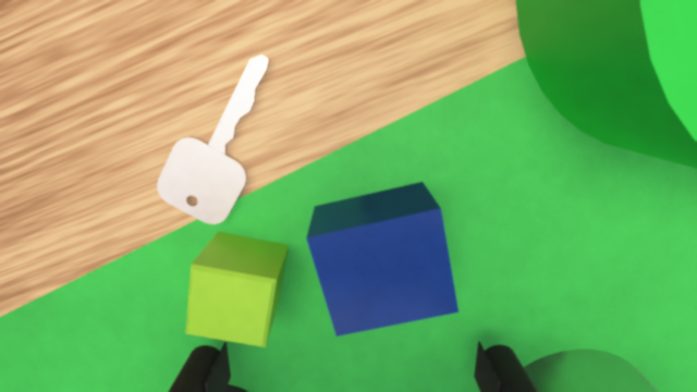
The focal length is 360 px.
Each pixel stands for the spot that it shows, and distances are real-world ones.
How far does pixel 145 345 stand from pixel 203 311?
0.058 metres

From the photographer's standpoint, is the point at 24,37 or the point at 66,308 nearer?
the point at 24,37

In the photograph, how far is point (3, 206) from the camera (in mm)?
128

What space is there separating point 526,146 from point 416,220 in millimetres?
51

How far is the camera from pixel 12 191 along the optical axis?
0.126 metres

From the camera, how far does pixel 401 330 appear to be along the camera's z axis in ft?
0.472

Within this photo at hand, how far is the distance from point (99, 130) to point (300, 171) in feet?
0.220

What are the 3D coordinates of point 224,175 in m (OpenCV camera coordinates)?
(-0.041, -0.007, 0.120)

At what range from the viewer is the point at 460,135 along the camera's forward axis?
11.9 centimetres

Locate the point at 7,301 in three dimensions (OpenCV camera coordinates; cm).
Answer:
(-13.3, 4.1, 14.0)

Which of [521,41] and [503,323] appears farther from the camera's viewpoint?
[503,323]

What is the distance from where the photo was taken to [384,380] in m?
0.152

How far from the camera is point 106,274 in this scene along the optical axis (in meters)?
0.136

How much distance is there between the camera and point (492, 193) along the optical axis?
0.412 ft

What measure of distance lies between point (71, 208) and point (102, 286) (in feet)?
0.105

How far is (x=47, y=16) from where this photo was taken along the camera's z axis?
0.108m

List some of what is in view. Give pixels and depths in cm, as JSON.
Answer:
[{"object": "key", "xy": [211, 159], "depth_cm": 11.9}, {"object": "cube", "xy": [235, 289], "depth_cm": 10.8}, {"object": "block", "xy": [382, 259], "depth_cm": 10.4}]
